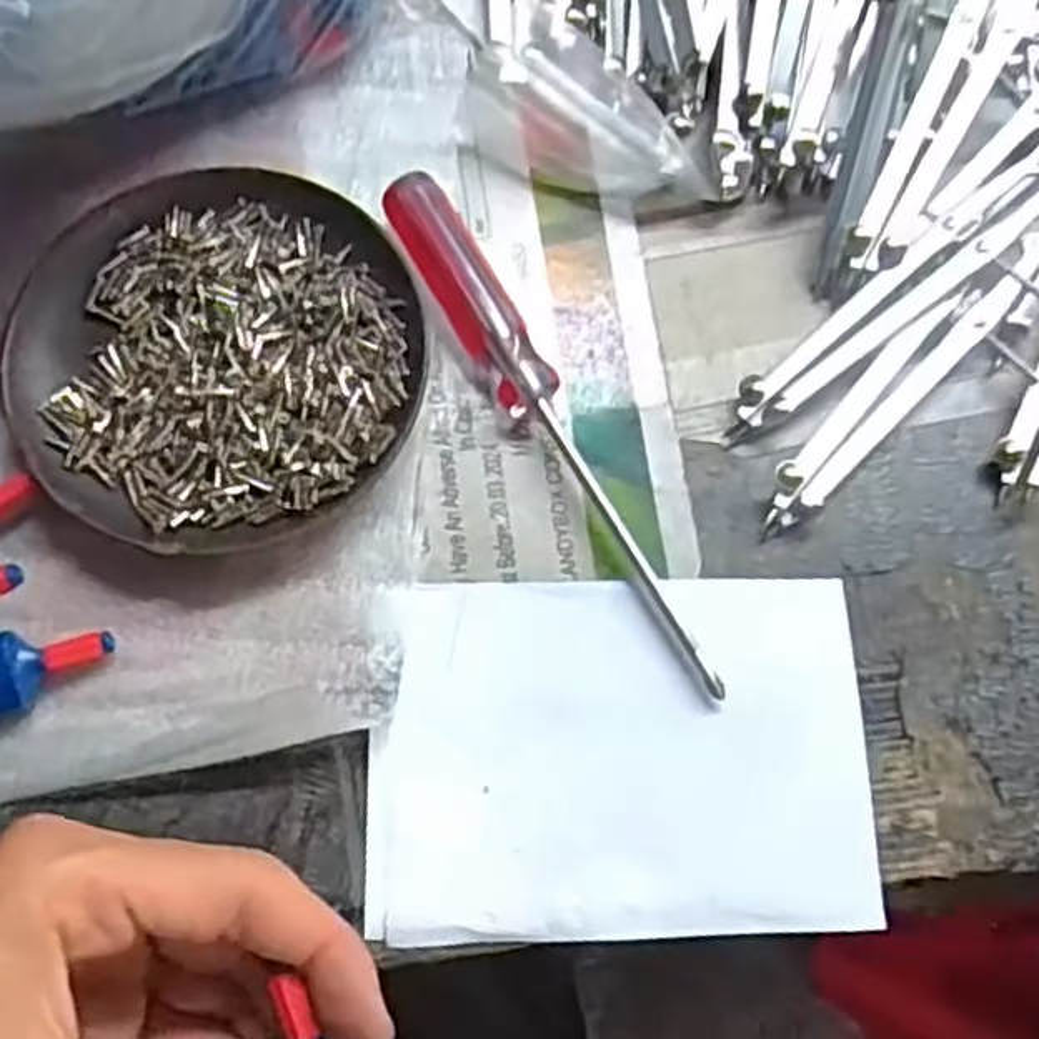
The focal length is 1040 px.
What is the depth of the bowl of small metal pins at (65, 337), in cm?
30.6
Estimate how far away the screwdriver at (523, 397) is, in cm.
30.3
